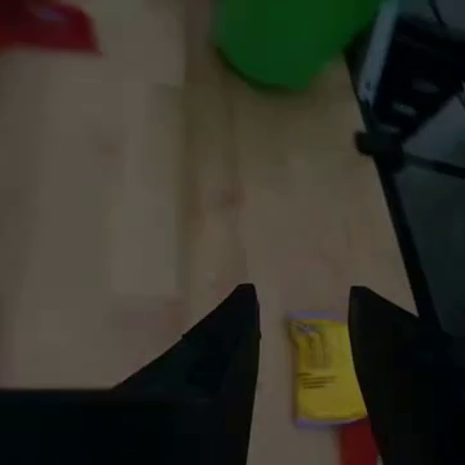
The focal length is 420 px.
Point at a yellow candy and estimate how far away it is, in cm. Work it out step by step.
Pixel: (315, 371)
Opposite edges: (322, 318), (331, 423)
Size in pixels = √((331 − 322)² + (423 − 318)²) = 105 px
Real size ≈ 6.6 cm
Depth = focal length × real size / size in pixels = 420 × 6.6 / 105 = 26.4 cm
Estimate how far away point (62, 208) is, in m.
0.264
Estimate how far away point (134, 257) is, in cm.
26.8
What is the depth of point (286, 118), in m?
0.396
